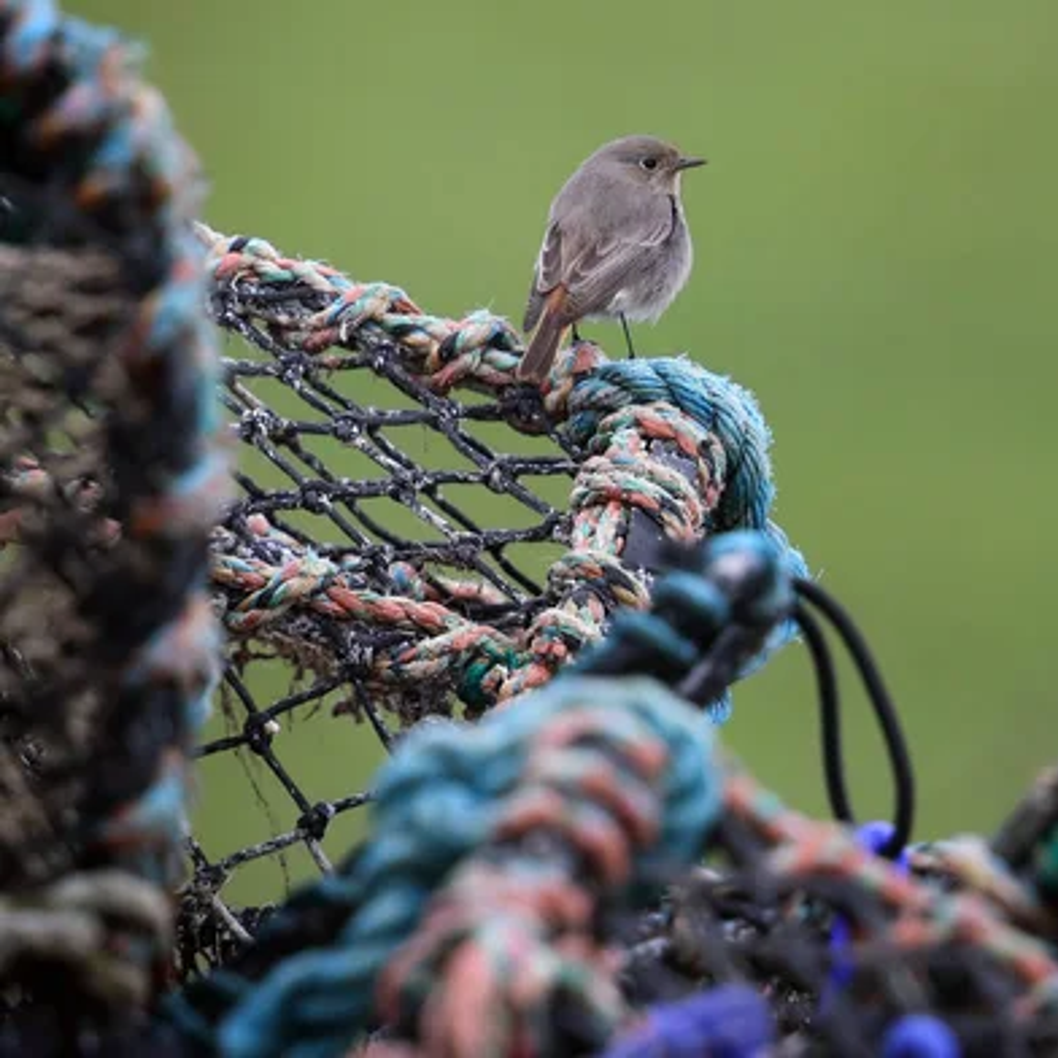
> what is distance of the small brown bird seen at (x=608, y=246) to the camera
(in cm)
Approx. 135.6 cm
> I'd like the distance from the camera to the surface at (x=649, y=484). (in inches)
Approx. 29.5 in
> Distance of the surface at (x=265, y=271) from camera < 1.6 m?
Yes
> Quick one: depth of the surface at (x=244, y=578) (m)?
Approx. 0.750 m
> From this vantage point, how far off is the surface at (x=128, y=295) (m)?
Approx. 0.559 m
